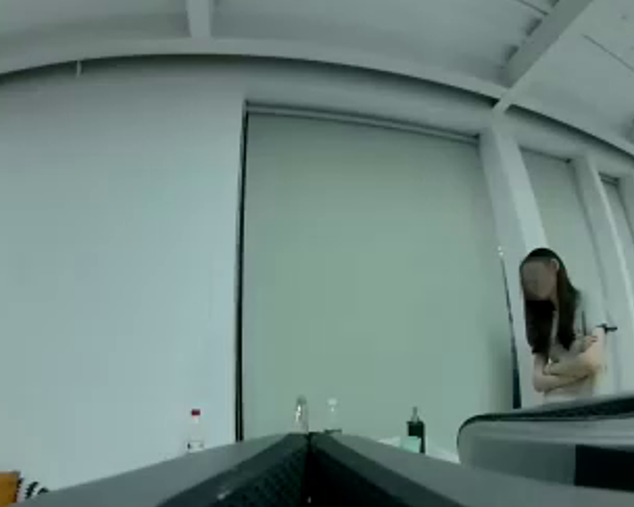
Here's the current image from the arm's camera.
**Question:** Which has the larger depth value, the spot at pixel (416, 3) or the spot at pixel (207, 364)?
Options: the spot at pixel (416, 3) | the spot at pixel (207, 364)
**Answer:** the spot at pixel (416, 3)

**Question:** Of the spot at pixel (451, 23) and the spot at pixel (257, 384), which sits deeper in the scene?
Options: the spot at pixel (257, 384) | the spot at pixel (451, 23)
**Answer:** the spot at pixel (451, 23)

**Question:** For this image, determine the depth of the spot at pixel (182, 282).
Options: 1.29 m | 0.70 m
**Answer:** 1.29 m

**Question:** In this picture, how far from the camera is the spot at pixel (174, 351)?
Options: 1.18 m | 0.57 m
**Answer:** 1.18 m

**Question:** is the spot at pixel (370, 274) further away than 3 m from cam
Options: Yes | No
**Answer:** No

